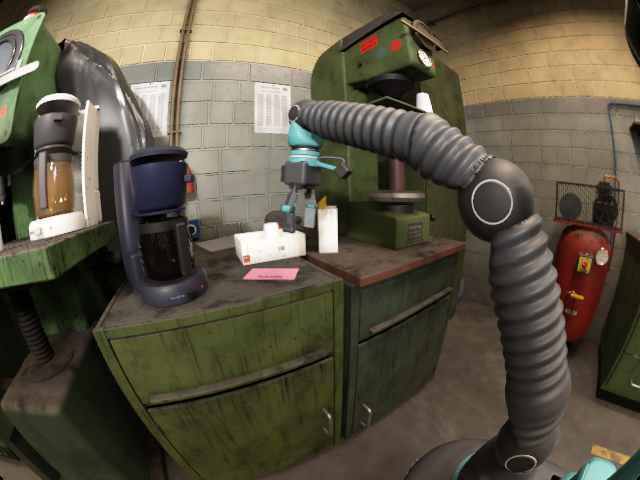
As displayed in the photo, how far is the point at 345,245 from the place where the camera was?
0.85 metres

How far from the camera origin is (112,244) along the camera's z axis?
59.9 centimetres

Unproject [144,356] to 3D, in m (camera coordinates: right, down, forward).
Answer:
(-0.333, 0.221, 0.331)

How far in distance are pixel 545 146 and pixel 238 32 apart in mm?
2133

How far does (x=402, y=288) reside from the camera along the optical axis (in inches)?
26.37

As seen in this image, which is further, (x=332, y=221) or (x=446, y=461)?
(x=332, y=221)

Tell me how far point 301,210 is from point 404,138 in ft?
3.57

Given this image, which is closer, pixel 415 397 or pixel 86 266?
pixel 86 266

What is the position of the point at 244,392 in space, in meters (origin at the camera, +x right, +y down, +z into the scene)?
(-0.173, 0.349, 0.453)

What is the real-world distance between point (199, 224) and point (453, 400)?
5.042 ft

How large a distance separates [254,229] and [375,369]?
88.7cm

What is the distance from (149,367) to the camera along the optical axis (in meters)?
0.34

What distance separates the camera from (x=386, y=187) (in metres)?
1.38

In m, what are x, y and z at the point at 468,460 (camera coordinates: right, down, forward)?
(0.314, 0.466, 0.279)

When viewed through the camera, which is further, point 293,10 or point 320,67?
point 293,10

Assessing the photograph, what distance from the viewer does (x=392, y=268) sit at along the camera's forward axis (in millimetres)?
596

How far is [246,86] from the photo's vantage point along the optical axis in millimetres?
1046

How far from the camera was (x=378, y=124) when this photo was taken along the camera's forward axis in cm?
30.4

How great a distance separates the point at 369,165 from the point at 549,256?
847 mm

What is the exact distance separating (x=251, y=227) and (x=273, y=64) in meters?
0.94

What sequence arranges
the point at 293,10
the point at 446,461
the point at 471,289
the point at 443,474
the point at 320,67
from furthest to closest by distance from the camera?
the point at 471,289 → the point at 293,10 → the point at 320,67 → the point at 446,461 → the point at 443,474

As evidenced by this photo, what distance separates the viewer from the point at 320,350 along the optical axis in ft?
1.77

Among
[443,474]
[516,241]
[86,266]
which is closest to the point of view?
[516,241]
